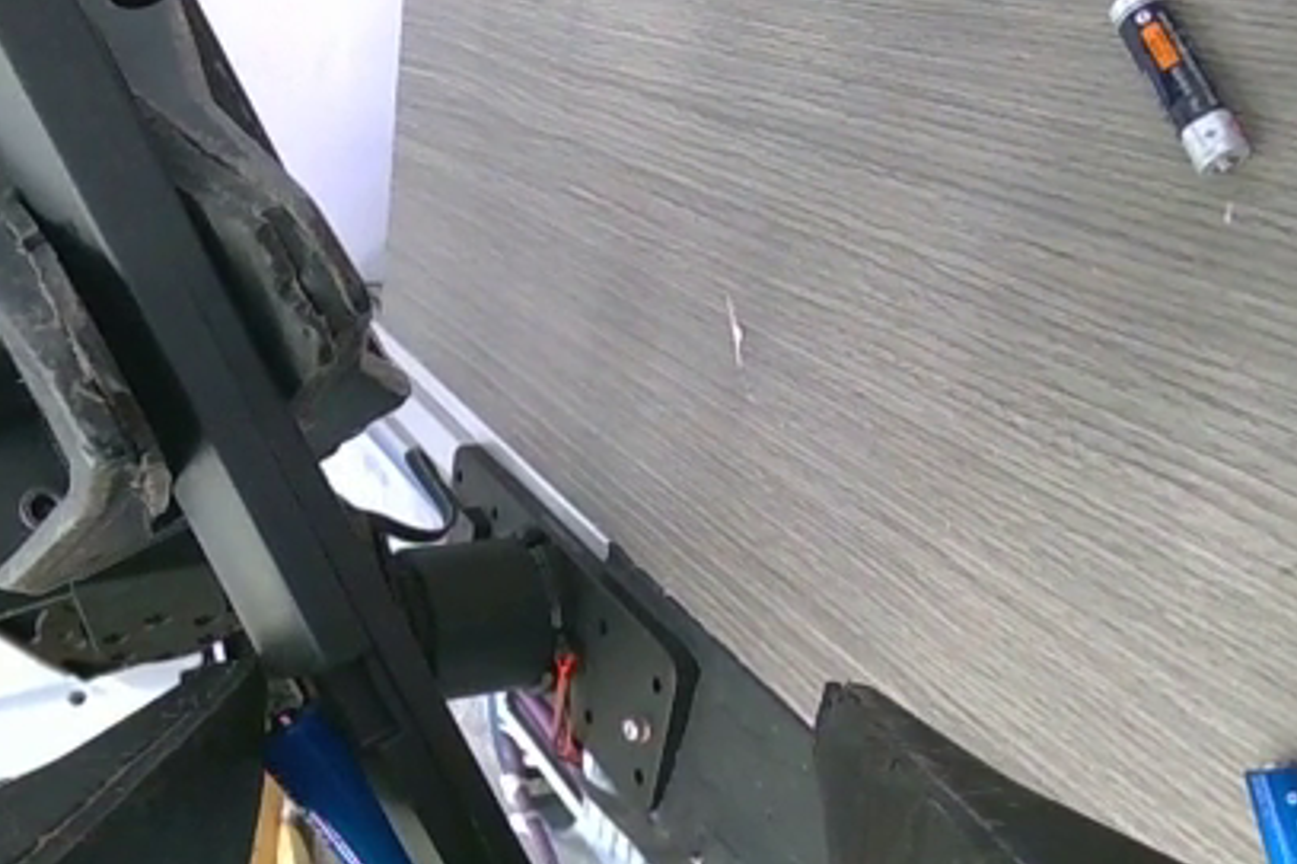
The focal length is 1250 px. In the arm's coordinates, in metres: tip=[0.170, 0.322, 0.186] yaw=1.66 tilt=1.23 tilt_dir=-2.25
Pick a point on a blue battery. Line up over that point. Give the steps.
Blue battery: at (1282, 798)
Where the gripper would land: (539, 694)
Error right in the image: about -0.012 m, after correcting for the viewing angle (in raw pixels, the point is right of the landing spot)
Error up in the image: about -0.044 m
Image right, in the arm's axes = (cos(yaw), sin(yaw)) = (cos(1.66), sin(1.66)) = (-0.089, 0.996)
Image up, in the arm's axes = (-sin(yaw), cos(yaw)) = (-0.996, -0.089)
Move = error right * image right + error up * image up = -0.012 * (-0.089, 0.996) + (-0.044) * (-0.996, -0.089) = (0.045, -0.008) m
Goal = tip + move = (0.170, 0.322) + (0.045, -0.008) = (0.215, 0.314) m
Length of the move = sqrt(0.045^2 + (-0.008)^2) = 0.046 m
Lined up to begin with (within 0.02 m)? 0.046 >= 0.02, so no
